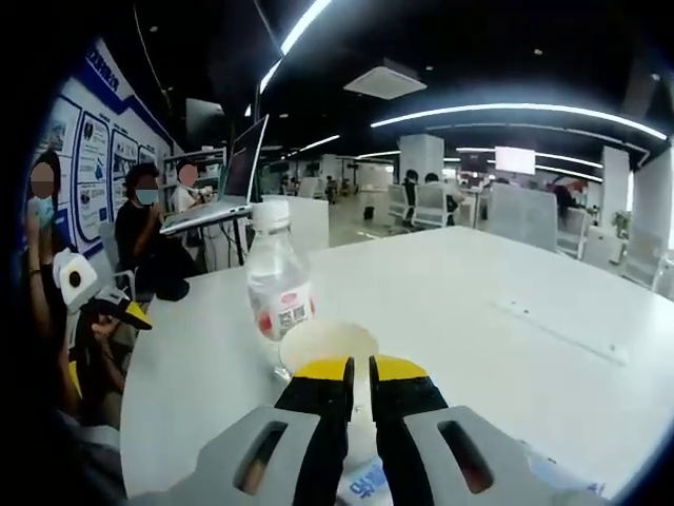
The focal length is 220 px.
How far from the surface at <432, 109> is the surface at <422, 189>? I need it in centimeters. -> 225.1
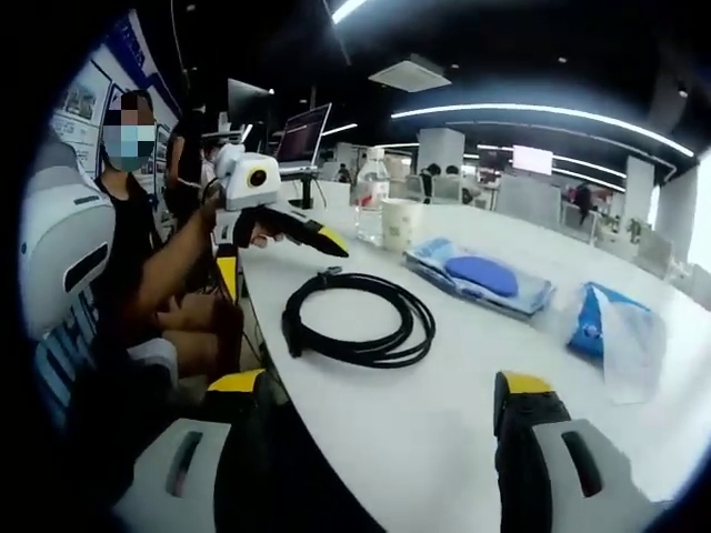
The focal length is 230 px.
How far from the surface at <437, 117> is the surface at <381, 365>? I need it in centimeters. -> 573.5
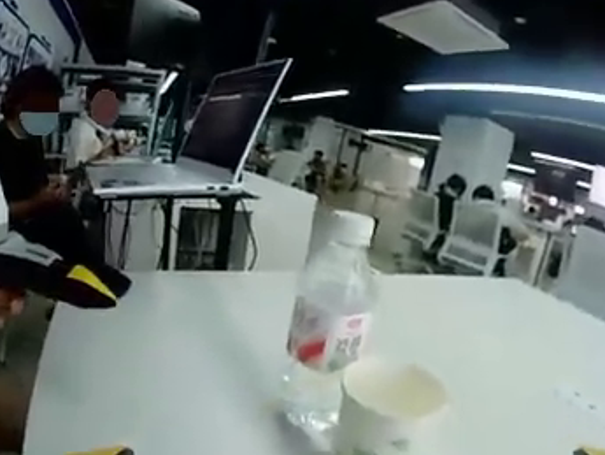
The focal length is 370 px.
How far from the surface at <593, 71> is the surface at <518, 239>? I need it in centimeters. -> 211.0
